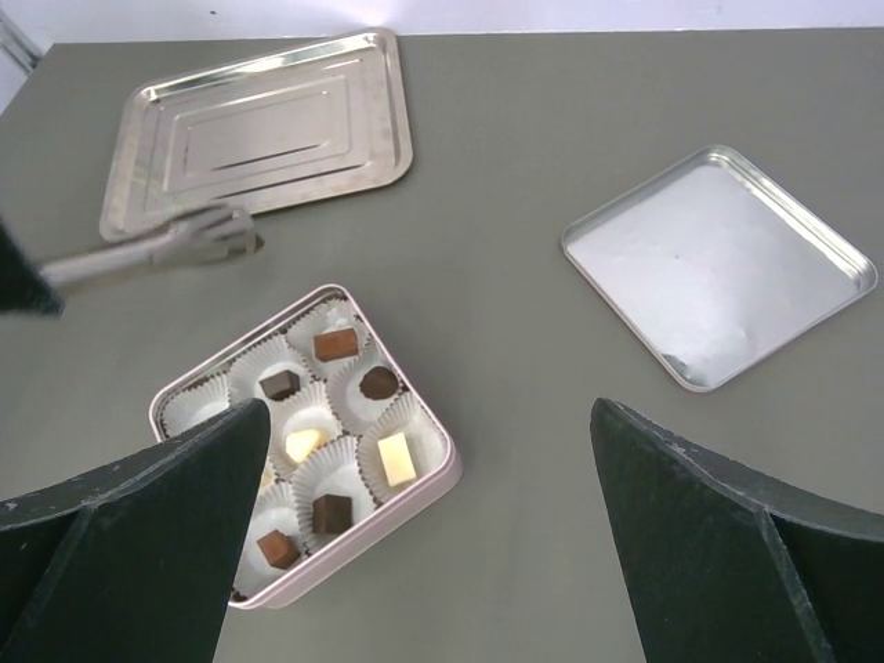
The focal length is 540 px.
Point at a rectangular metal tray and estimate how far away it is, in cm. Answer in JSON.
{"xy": [299, 125], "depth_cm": 61.6}
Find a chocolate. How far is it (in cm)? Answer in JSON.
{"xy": [333, 510], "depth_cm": 38.9}
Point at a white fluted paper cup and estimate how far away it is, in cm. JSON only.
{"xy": [329, 473], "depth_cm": 40.9}
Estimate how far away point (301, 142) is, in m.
0.60
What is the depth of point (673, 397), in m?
0.41
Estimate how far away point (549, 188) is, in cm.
51.7
